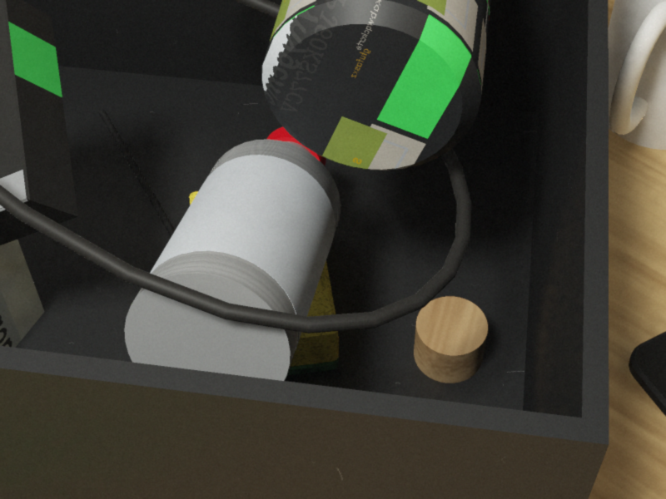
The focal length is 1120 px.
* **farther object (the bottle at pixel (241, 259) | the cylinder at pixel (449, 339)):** the cylinder
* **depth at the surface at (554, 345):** 15.4 inches
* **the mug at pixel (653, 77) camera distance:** 22.0 inches
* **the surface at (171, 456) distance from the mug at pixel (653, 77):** 13.2 inches
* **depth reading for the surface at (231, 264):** 15.0 inches
